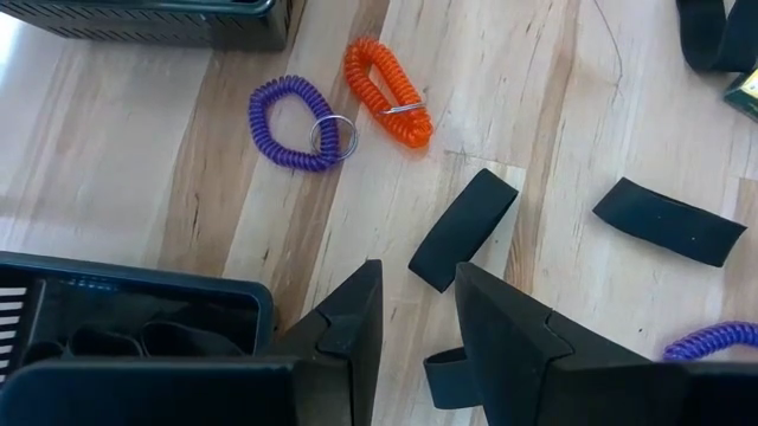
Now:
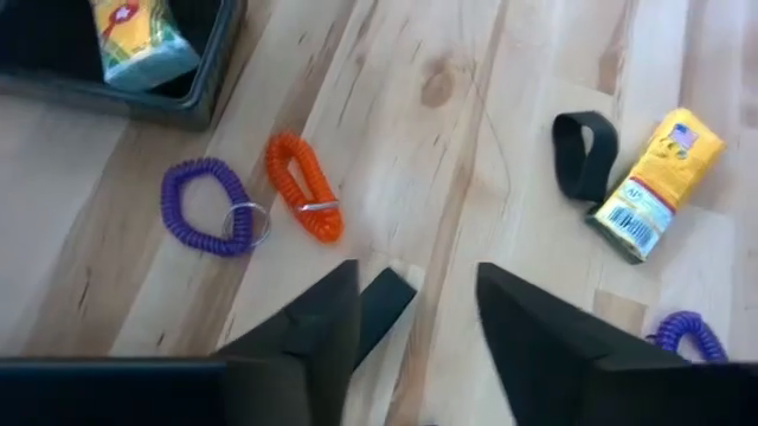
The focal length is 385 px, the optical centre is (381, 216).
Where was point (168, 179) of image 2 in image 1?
[254, 101]
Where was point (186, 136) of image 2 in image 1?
[265, 58]
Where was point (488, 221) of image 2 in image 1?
[596, 111]
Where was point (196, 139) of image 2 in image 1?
[275, 59]
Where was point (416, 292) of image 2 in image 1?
[517, 193]
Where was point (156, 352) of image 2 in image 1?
[264, 265]
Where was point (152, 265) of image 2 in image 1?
[250, 186]
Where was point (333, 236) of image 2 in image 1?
[422, 140]
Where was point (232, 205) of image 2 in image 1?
[317, 120]
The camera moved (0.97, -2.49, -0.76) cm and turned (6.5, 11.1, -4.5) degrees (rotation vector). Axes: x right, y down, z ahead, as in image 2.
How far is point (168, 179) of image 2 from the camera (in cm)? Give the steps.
In image 1: (254, 101)
Lens distortion: small
With the camera's turn undone = (254, 101) rotated by (-6.5, -11.1, 4.5) degrees = (179, 127)
Disparity in y = 127 − 179 = -52 px
Pixels from centre = 127 − 216 = -89 px
Depth = (focal length × move down − pixels from centre × move ahead) ÷ disparity = (385 × (-2.49) − (-89) × (-0.76)) ÷ (-52) = (-958.65 − 67.64) ÷ (-52) = -1026.29 ÷ (-52) = 19.7 cm
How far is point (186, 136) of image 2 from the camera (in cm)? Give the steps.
In image 1: (265, 58)
Lens distortion: small
With the camera's turn undone = (265, 58) rotated by (-6.5, -11.1, 4.5) degrees = (197, 85)
Disparity in y = 85 − 136 = -51 px
Pixels from centre = 85 − 216 = -131 px
Depth = (focal length × move down − pixels from centre × move ahead) ÷ disparity = (385 × (-2.49) − (-131) × (-0.76)) ÷ (-51) = (-958.65 − 99.56) ÷ (-51) = -1058.21 ÷ (-51) = 20.7 cm
